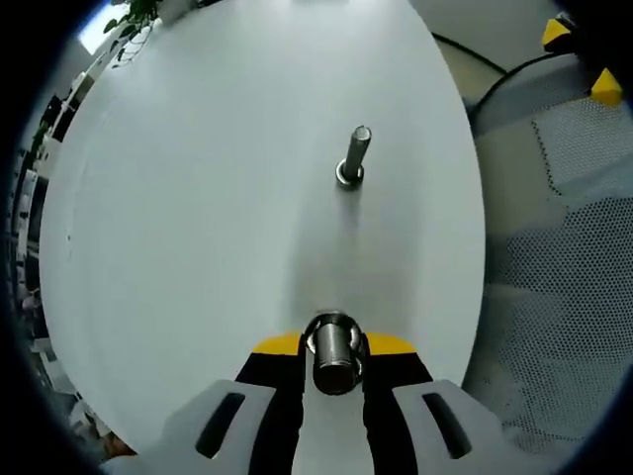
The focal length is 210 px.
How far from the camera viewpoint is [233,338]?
5.47 inches

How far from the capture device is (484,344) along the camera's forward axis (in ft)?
0.491

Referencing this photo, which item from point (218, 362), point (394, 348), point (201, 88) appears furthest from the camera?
point (201, 88)

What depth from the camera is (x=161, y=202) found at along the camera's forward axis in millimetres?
146

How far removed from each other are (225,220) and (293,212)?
2.15 inches

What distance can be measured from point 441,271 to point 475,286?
4.1 cm

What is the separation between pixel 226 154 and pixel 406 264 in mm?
170

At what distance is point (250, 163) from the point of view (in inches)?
5.94

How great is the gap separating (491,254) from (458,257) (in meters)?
0.054

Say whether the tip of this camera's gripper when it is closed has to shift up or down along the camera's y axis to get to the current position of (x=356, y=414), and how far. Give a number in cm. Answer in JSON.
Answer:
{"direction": "down", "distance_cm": 10.2}

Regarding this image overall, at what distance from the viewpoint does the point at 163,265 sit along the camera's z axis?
14.1 centimetres

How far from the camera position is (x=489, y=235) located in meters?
0.163

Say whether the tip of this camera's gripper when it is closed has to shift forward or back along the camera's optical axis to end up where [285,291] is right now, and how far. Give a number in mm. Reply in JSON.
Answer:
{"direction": "forward", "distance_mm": 19}

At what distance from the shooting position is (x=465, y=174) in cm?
15.6

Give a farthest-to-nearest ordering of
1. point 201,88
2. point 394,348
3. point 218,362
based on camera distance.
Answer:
point 201,88, point 218,362, point 394,348

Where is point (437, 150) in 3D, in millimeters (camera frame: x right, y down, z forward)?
(96, -80, 157)

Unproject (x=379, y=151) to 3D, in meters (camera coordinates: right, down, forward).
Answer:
(0.040, -0.072, 0.155)

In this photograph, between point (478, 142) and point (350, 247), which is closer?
point (350, 247)

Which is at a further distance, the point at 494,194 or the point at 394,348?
the point at 494,194

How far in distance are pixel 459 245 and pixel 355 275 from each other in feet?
0.302

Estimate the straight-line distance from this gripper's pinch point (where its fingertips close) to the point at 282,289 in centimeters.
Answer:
4.0

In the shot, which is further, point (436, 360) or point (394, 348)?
point (436, 360)

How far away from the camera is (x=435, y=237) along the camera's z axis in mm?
150

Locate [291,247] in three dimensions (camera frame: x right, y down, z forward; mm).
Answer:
(-27, 5, 146)

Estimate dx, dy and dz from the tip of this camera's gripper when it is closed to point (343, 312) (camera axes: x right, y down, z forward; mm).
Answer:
(12, 0, 19)

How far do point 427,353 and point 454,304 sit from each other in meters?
0.047

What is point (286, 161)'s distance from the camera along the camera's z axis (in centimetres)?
15.2
